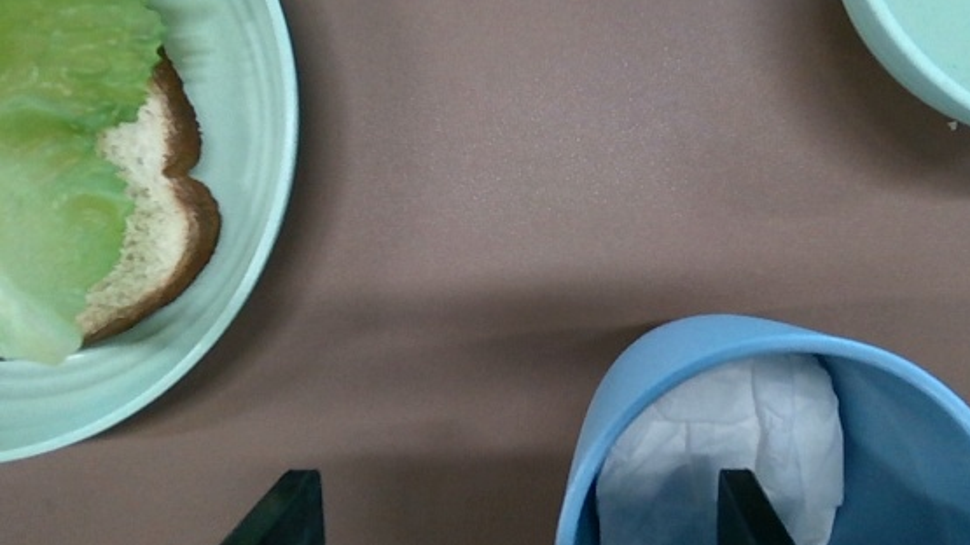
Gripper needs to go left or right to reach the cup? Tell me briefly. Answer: Going by the photo, right.
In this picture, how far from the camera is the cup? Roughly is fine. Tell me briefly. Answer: It's 0.14 m away.
